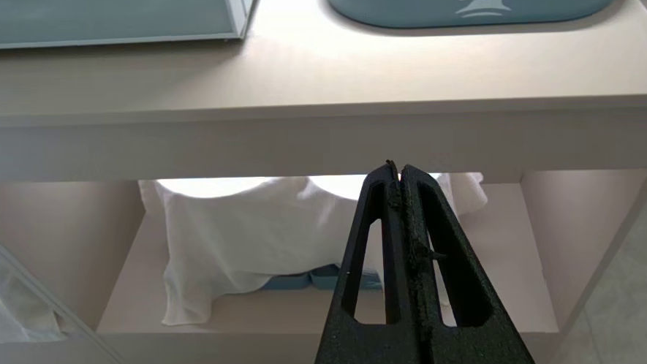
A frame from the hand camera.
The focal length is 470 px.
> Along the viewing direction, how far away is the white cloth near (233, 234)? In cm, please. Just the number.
77.3
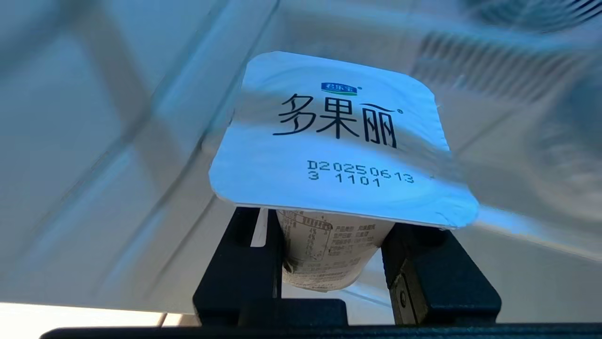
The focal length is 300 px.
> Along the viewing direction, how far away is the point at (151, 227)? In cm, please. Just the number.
16.7
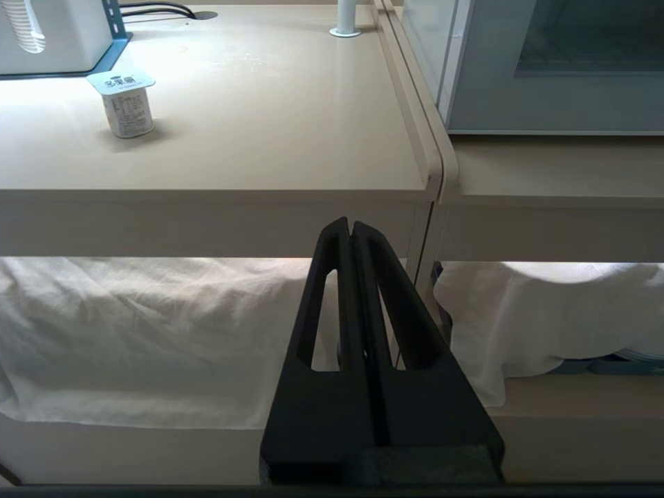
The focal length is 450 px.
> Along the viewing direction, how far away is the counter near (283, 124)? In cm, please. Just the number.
55.4
